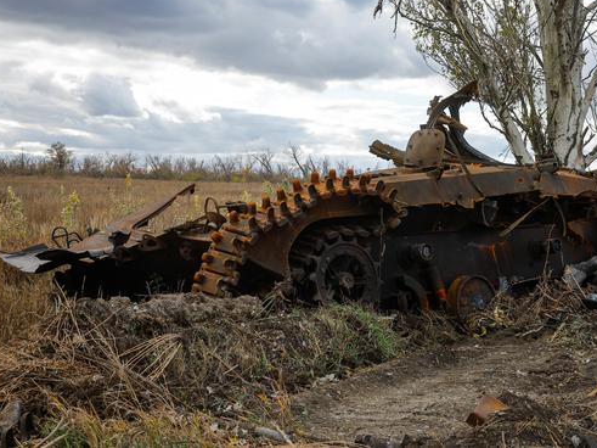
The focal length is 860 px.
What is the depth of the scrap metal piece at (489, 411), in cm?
420.3
